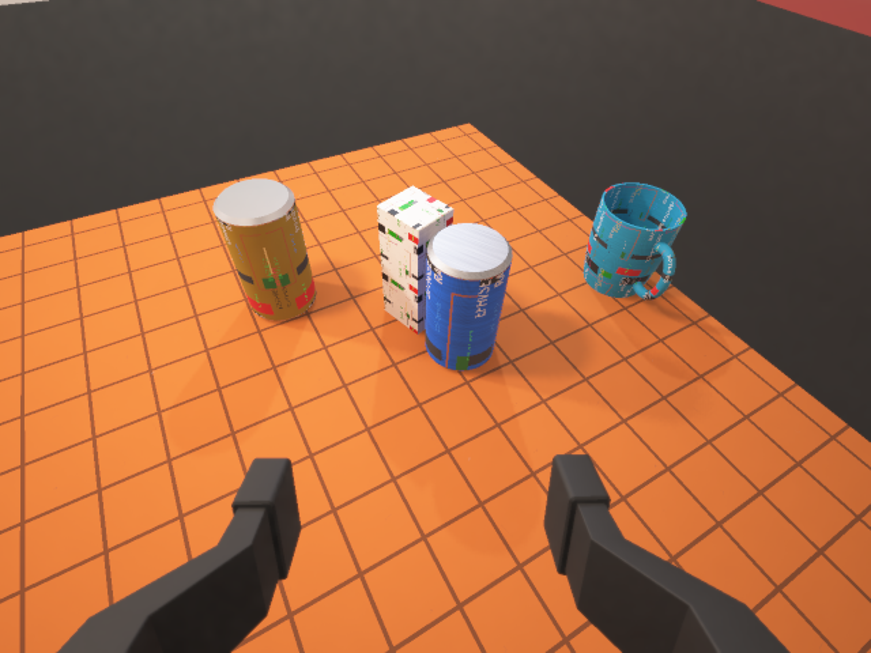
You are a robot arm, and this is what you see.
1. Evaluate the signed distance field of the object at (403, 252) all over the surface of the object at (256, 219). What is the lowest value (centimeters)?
7.2
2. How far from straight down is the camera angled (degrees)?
41
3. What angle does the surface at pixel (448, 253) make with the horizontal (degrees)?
0
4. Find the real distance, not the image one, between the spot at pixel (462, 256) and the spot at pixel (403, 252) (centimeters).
6.4
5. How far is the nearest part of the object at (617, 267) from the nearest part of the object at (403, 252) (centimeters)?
15.6
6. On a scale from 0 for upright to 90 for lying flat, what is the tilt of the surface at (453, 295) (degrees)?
0
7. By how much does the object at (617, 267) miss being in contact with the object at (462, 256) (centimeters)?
12.9
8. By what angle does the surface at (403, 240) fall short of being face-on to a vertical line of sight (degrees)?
90
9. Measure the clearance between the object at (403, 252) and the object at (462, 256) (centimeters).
0.4
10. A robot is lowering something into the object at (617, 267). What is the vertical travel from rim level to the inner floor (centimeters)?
8.8
